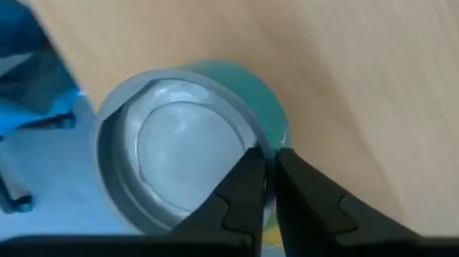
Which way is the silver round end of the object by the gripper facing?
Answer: It is facing toward the camera.
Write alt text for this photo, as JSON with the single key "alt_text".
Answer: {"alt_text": "A close view of a teal and silver round object beside a black gripper, with a pale tan surface behind it and blue areas on the left."}
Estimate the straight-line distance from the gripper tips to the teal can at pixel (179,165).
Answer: ~3.5 cm.
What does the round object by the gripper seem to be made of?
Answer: It seems to be made of metal.
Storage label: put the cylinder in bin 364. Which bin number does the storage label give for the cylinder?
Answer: Bin 364
